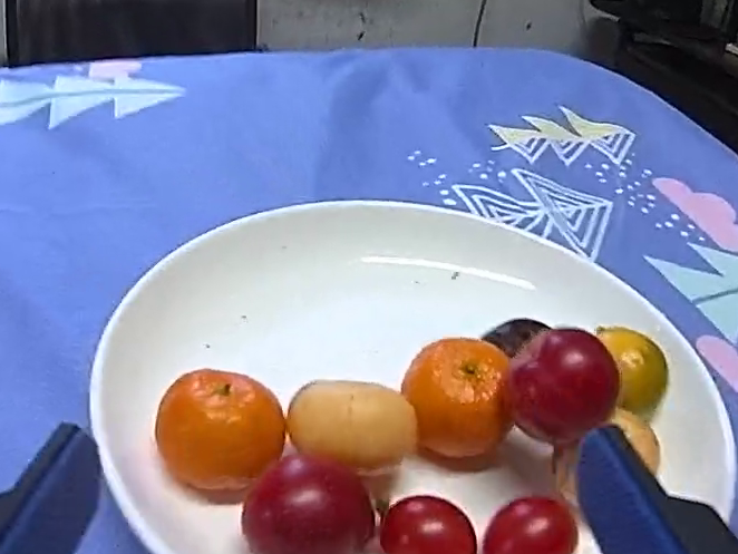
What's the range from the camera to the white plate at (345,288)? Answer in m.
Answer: I'd say 0.34 metres.
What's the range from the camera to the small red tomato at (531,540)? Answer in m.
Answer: I'd say 0.20 metres.
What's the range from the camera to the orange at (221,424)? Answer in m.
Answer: I'd say 0.22 metres.
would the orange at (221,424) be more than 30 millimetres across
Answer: yes
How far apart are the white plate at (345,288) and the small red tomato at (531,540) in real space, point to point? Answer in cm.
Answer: Best guess: 17 centimetres.
